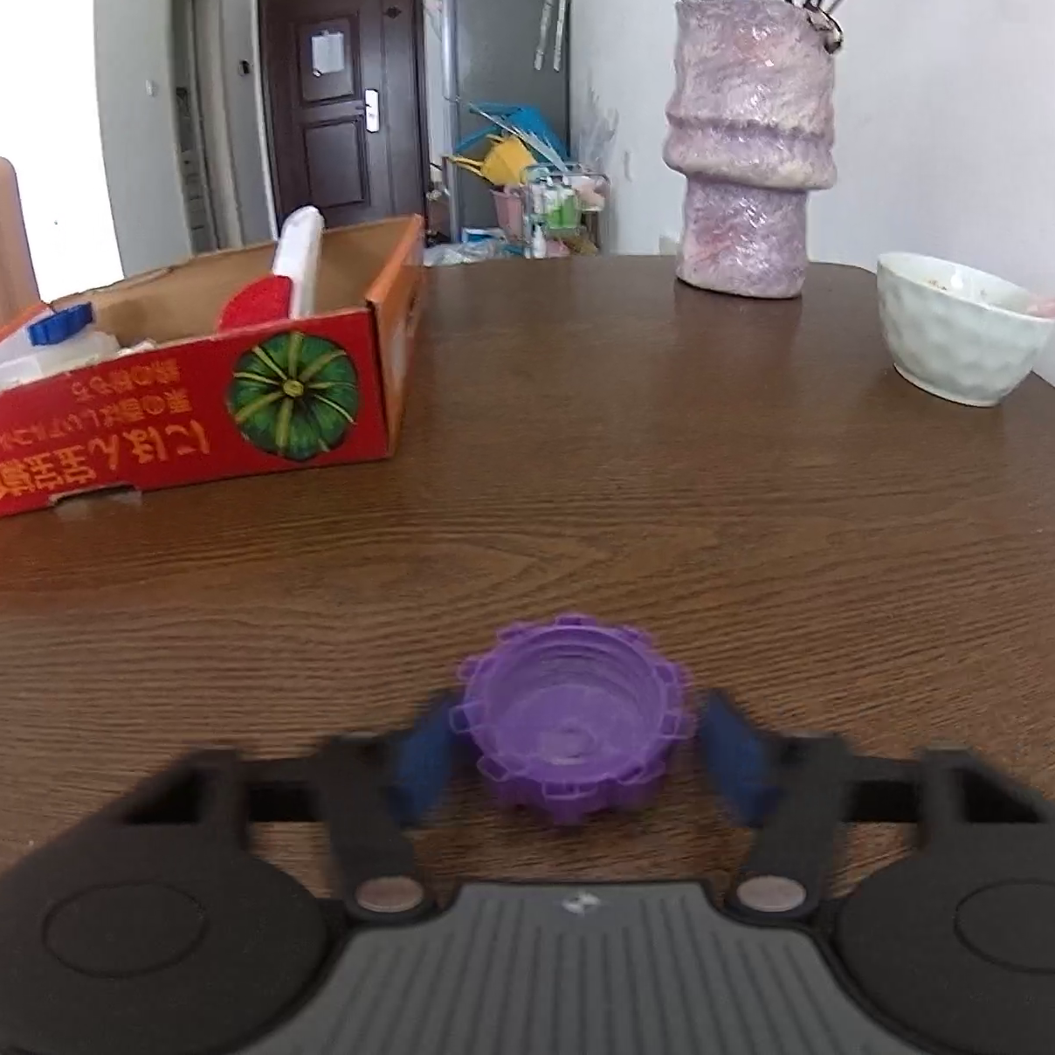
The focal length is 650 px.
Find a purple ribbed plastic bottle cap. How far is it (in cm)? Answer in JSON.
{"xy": [574, 728], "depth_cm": 14.1}
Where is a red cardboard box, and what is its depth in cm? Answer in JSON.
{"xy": [137, 436], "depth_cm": 24.1}
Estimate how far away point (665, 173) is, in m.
1.312
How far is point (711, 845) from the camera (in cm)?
14.2
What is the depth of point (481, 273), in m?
0.518
